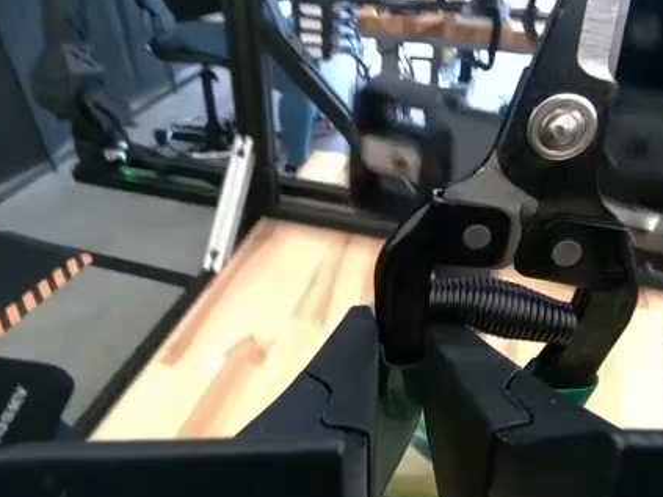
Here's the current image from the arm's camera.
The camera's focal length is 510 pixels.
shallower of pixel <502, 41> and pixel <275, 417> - pixel <275, 417>
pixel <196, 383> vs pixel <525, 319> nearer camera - pixel <525, 319>
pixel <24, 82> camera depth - 2155 millimeters
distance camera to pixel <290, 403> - 66 millimeters
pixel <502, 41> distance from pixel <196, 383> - 1230 millimeters
